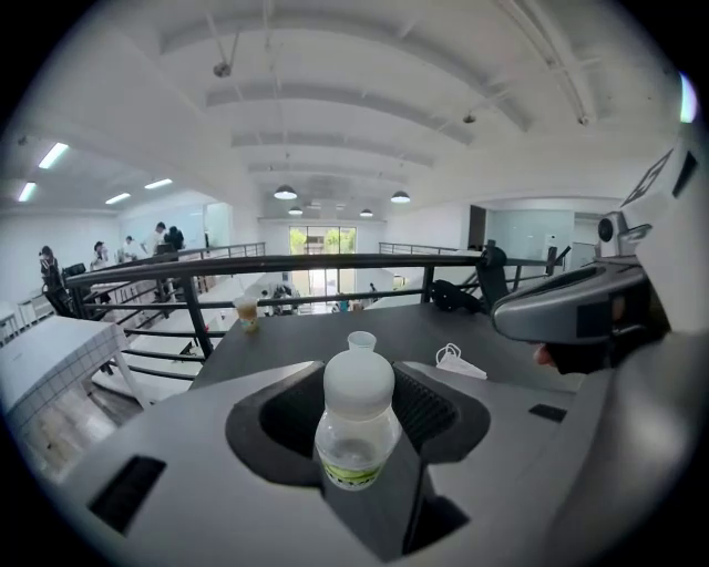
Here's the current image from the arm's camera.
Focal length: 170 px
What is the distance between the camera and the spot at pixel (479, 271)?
1.00 metres
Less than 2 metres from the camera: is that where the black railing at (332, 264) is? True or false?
true
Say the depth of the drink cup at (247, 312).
0.57 metres
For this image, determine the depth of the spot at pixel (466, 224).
4.36 metres
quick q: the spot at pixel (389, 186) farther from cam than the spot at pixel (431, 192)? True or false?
true
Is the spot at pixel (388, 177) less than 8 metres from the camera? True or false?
true
